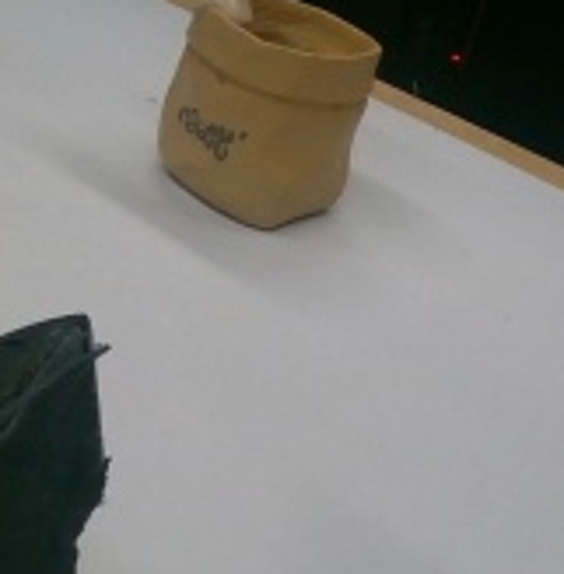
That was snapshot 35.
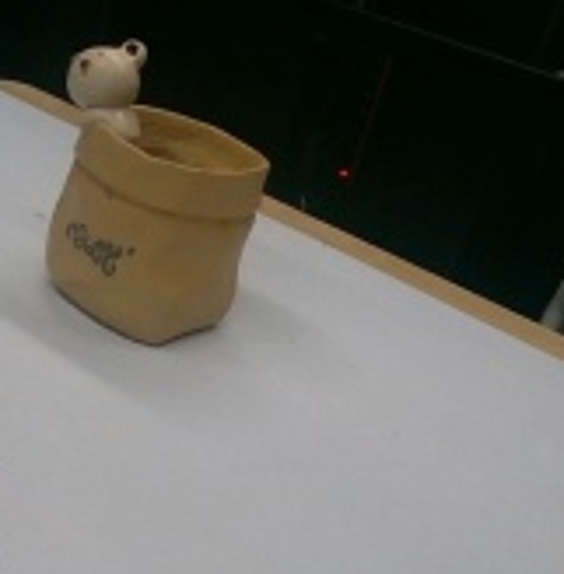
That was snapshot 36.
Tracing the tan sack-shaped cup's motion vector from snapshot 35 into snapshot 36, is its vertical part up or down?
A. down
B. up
A.
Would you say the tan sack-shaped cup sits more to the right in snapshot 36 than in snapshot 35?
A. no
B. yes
A.
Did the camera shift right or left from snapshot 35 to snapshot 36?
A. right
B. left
A.
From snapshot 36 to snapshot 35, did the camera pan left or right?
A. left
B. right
A.
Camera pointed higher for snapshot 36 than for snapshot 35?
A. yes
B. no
A.
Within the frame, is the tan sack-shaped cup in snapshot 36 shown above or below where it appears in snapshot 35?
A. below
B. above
A.
